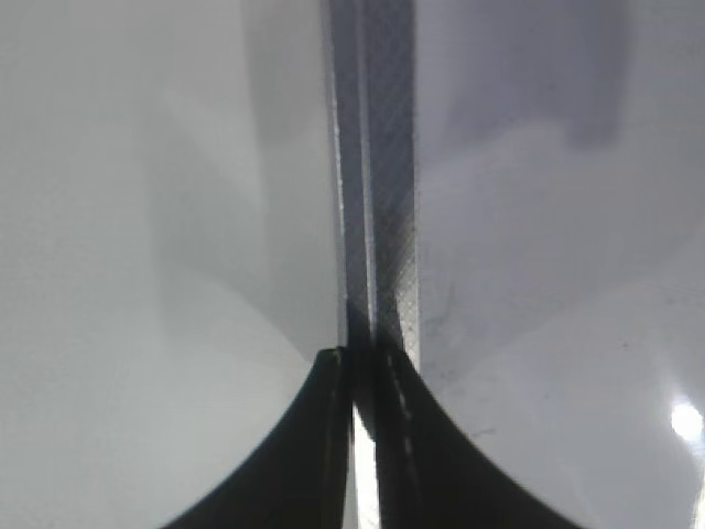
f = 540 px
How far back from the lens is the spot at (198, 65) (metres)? The camera is 0.091 metres from the spot at (198, 65).
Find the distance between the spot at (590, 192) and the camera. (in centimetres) That's 10.0 centimetres.
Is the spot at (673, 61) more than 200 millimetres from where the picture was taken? No.
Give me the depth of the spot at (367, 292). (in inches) It's about 4.0 inches away.
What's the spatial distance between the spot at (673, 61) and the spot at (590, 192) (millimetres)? Around 26 millimetres, point to point.
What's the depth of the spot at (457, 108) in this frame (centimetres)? Roughly 9.2 centimetres from the viewpoint.
